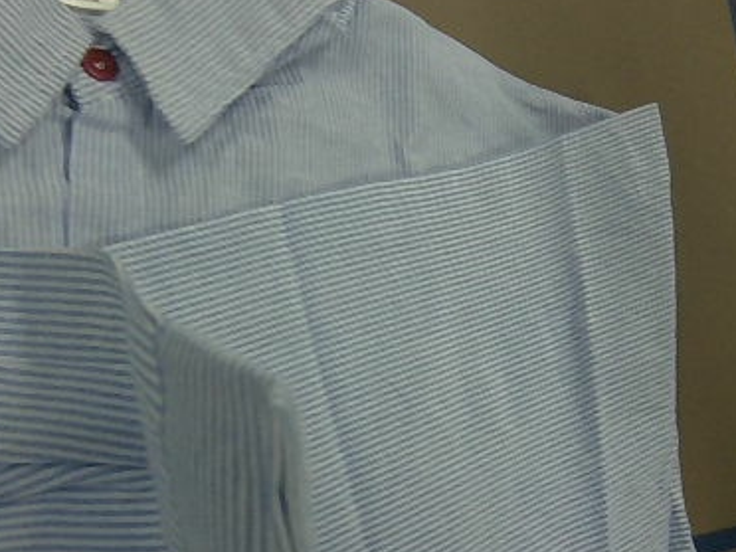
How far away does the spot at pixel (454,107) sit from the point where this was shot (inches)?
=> 15.4 in or so.
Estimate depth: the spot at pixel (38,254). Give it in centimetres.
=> 28.2 cm from the camera.
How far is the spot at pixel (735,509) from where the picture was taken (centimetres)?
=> Close to 43.3 cm.
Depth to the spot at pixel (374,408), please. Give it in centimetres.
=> I'd estimate 33.0 cm.
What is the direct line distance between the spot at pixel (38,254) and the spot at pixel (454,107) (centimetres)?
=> Estimated: 18.7 cm.
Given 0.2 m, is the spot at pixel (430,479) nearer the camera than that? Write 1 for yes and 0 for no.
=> 0
